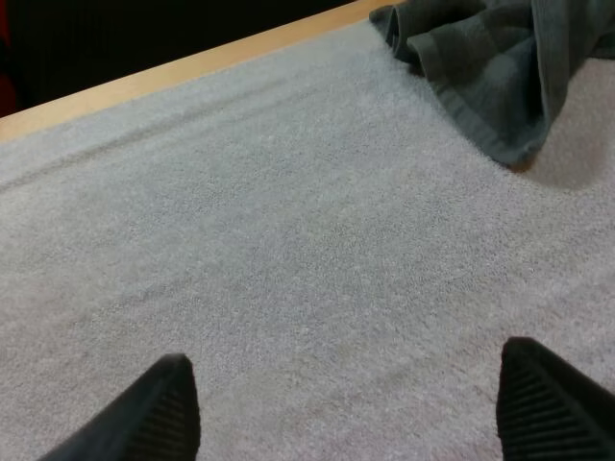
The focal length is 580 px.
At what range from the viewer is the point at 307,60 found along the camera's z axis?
0.551m

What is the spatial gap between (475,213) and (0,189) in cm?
37.1

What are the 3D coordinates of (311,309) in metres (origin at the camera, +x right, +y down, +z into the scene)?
(-0.005, 0.043, 0.363)

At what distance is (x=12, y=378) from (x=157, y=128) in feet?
0.783

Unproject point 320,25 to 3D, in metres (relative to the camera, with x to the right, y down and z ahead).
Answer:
(0.001, -0.222, 0.606)

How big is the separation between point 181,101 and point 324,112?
133mm

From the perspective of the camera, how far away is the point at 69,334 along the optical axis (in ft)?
1.222

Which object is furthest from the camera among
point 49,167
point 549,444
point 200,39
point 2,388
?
point 200,39

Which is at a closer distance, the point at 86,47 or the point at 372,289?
the point at 372,289

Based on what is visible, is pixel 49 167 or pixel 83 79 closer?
pixel 49 167

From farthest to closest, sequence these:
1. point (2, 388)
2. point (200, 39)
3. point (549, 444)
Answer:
point (200, 39) > point (2, 388) > point (549, 444)

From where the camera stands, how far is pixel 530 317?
0.340m

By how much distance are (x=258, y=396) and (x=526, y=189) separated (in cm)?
23.2

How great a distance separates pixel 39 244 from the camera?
1.409 feet

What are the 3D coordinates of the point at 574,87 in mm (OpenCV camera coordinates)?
(210, -127, 488)

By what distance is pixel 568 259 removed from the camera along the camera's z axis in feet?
1.199

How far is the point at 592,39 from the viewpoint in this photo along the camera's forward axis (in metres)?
0.496

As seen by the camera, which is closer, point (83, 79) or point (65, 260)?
point (65, 260)

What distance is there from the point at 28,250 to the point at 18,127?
166 millimetres

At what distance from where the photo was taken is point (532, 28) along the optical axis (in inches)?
18.82

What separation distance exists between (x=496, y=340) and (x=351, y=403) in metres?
0.090

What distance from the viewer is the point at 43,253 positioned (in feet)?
1.387

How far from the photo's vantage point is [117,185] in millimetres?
462
